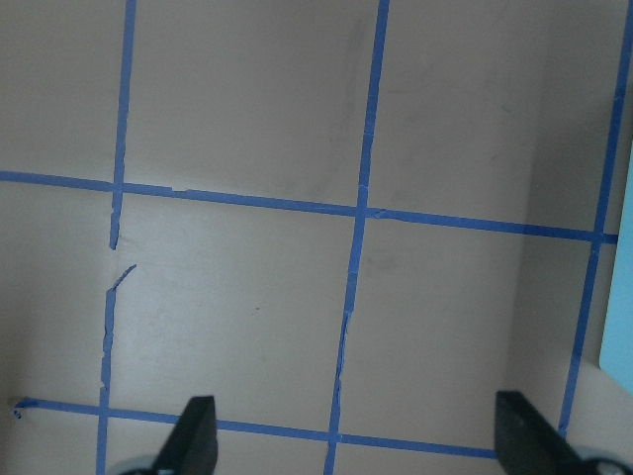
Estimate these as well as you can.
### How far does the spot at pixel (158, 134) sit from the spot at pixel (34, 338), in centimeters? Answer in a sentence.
distance from the spot at pixel (34, 338) to the spot at pixel (158, 134) is roughly 25.5 cm

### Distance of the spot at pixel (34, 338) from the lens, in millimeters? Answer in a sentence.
From where the picture was taken, the spot at pixel (34, 338) is about 480 mm away.

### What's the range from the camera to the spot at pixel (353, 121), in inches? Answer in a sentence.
From the viewpoint of this photo, the spot at pixel (353, 121) is 17.6 in away.

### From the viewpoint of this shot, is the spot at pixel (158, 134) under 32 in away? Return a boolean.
True

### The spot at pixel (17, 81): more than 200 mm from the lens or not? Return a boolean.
True

